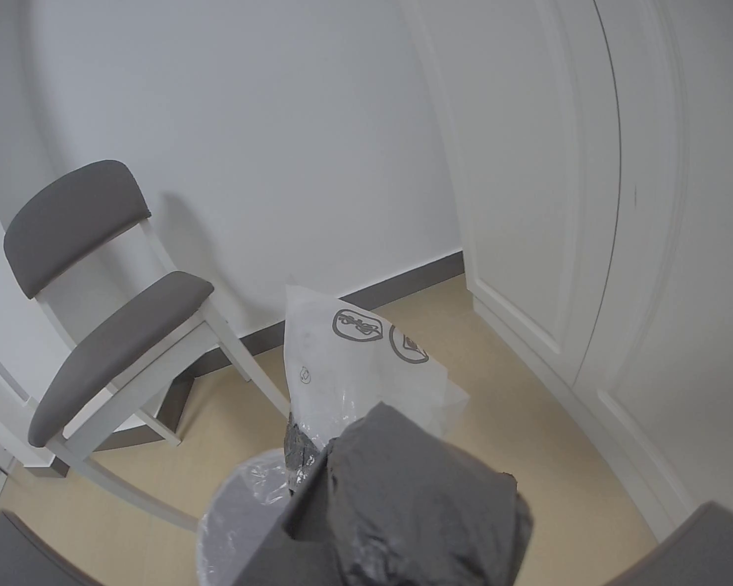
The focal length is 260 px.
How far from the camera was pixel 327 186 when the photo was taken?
2.303 ft

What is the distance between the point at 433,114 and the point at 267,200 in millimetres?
546

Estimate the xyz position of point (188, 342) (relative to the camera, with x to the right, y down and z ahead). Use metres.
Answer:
(-0.268, 0.071, 0.330)

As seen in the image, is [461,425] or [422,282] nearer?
[461,425]

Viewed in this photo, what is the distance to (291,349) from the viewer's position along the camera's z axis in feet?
0.412

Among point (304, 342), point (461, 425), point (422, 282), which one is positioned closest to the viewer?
point (304, 342)

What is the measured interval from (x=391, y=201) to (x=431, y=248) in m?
0.222

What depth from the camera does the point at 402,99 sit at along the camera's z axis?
2.052 feet

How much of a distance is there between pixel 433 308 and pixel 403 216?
31.2 cm

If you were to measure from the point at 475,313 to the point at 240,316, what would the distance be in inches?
30.50

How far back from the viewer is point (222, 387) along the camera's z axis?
0.798 m

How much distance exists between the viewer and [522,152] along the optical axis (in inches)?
12.49

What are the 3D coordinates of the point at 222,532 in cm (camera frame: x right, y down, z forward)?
(-18.3, 30.6, 21.6)

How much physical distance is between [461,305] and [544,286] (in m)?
0.412

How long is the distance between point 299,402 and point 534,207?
1.359 feet

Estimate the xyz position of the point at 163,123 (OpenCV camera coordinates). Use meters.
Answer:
(-0.545, -0.476, 0.503)

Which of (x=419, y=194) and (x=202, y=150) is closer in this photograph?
(x=202, y=150)

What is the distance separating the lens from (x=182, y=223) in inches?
25.31

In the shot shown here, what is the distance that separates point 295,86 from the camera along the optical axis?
0.556 meters

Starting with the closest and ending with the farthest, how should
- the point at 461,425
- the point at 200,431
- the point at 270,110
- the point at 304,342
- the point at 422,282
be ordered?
the point at 304,342, the point at 461,425, the point at 270,110, the point at 200,431, the point at 422,282

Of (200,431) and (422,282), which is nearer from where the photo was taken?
(200,431)

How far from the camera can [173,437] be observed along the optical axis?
0.602 m

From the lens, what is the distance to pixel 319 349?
0.380 feet
